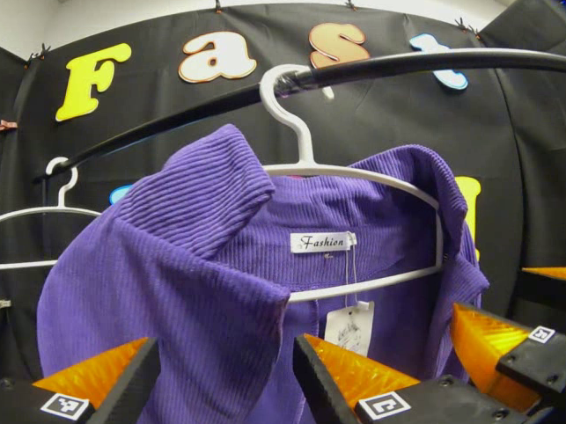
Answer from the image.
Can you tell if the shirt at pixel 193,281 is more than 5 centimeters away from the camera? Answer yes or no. yes
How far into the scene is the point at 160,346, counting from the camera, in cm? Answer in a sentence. Seen from the camera, the point at 160,346 lies at a depth of 13.7 centimeters.
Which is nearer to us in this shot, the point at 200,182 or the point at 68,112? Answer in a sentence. Between the point at 200,182 and the point at 68,112, the lens is nearest to the point at 200,182.
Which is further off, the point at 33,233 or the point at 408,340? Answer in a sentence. Between the point at 408,340 and the point at 33,233, the one that lies farther from the camera is the point at 33,233.
